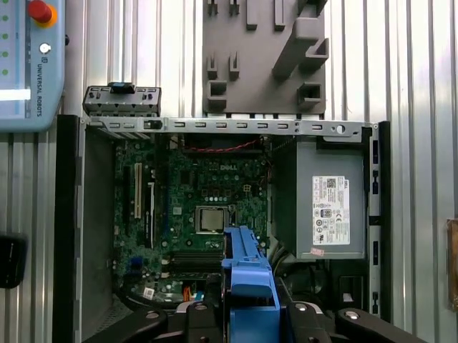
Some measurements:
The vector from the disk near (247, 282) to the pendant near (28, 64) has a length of 0.486 m.
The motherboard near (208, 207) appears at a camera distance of 0.447 m.
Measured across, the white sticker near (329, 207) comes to 0.043 m.
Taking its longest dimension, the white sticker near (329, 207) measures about 0.077 m.
